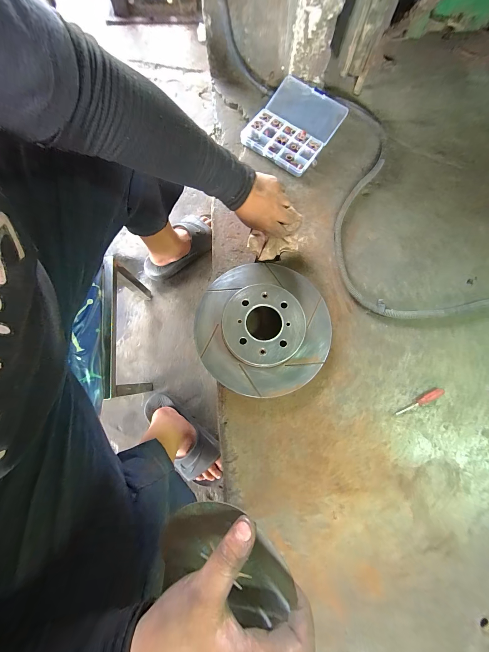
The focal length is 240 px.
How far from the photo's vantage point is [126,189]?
15.20 inches

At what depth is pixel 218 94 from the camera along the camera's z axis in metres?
0.615

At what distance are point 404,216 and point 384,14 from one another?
37.3cm

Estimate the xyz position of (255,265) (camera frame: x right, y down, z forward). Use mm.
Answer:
(23, -122, 481)

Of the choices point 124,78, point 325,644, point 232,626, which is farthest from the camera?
point 325,644

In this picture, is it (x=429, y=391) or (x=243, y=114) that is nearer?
(x=429, y=391)

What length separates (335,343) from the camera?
1.528 ft

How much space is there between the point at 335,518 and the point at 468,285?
0.518 m

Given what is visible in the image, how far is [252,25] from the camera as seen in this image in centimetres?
53.3

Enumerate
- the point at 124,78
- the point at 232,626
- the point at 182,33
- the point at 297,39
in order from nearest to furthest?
the point at 232,626 → the point at 124,78 → the point at 297,39 → the point at 182,33

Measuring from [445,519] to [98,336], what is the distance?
2.302 ft

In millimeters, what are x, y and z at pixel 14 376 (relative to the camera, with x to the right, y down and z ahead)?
(-180, 39, 188)

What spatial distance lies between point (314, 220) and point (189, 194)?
474 mm

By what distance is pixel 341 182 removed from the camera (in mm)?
547

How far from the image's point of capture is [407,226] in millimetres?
527

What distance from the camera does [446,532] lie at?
398 mm

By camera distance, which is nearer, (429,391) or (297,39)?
(429,391)

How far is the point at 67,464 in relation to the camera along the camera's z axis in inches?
11.99

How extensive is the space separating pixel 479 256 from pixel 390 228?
7.88 inches

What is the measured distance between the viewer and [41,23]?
0.163m

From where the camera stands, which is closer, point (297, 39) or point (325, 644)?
point (325, 644)

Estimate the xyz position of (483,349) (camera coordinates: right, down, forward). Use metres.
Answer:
(0.469, 0.046, 0.469)

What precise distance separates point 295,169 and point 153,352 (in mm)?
595
